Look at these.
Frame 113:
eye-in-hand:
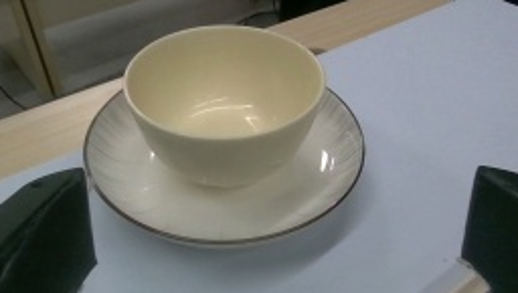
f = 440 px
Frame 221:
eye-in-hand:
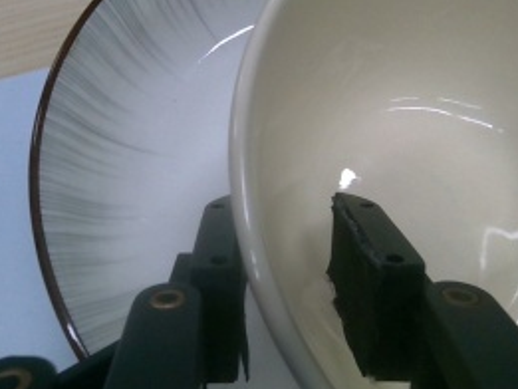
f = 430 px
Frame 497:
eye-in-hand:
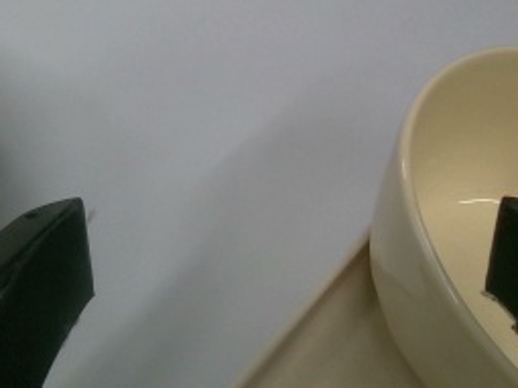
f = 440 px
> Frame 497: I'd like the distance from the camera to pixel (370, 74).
I'd say 0.222 m.
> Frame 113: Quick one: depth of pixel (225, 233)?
The depth is 0.257 m.
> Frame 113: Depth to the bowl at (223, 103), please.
Estimated at 0.339 m.
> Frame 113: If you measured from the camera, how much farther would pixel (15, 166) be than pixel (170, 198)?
Approximately 0.055 m.
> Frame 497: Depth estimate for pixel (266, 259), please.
The camera is 0.159 m from pixel (266, 259).
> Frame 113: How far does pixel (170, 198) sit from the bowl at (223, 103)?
Approximately 0.095 m.
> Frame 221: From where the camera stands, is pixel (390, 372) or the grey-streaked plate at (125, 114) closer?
It looks like pixel (390, 372) is nearer.
